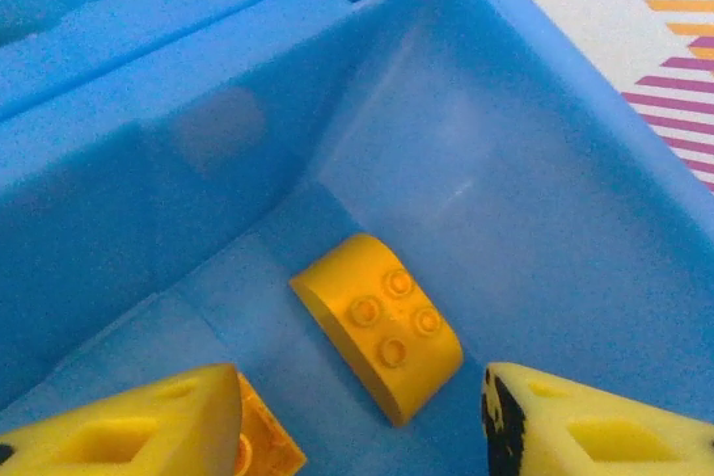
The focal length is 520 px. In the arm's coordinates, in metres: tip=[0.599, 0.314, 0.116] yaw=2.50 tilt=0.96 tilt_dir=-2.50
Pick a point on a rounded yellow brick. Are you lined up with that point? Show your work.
Rounded yellow brick: at (380, 325)
Where the gripper would land if lowered straight down: (277, 411)
Gap right in the picture ≈ 0.032 m
Gap up in the picture ≈ 0.027 m
Picture right, in the arm's axes = (cos(yaw), sin(yaw)) = (cos(2.50), sin(2.50)) = (-0.801, 0.598)
Picture up, in the arm's axes = (-sin(yaw), cos(yaw)) = (-0.598, -0.801)
Move = gap right * picture right + gap up * picture up = 0.032 * (-0.801, 0.598) + 0.027 * (-0.598, -0.801) = (-0.042, -0.002) m
Target = tip + move = (0.599, 0.314) + (-0.042, -0.002) = (0.557, 0.312) m
Length of the move = sqrt((-0.042)^2 + (-0.002)^2) = 0.042 m
Lined up (within 0.02 m)? 0.042 >= 0.02, so no
